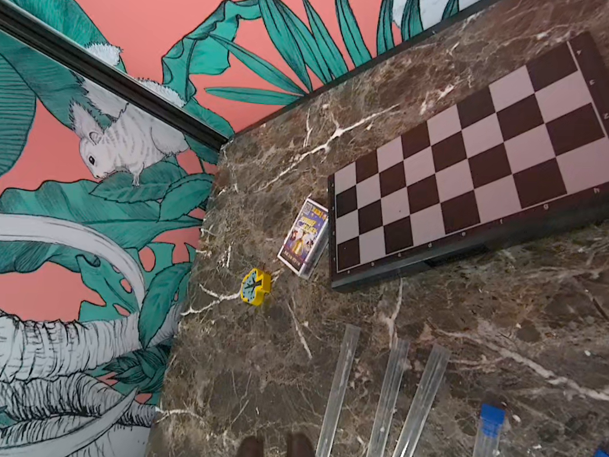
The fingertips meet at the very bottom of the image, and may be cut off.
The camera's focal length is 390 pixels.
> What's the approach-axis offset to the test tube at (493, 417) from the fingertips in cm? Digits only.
14
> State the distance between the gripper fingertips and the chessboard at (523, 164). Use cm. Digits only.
32
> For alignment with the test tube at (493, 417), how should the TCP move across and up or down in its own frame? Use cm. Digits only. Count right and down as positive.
[17, 17]
